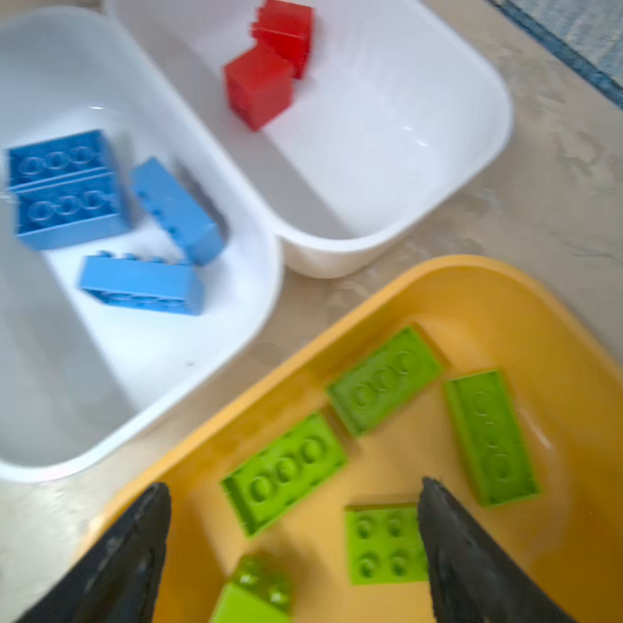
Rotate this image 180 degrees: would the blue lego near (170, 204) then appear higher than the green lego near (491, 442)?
No.
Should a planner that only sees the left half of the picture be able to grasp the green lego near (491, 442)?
No.
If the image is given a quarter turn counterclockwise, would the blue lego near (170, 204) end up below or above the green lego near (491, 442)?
Below.
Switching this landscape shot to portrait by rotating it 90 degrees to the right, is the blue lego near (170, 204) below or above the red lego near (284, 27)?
Above.
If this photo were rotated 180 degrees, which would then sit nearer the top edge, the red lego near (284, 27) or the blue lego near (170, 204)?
The blue lego.
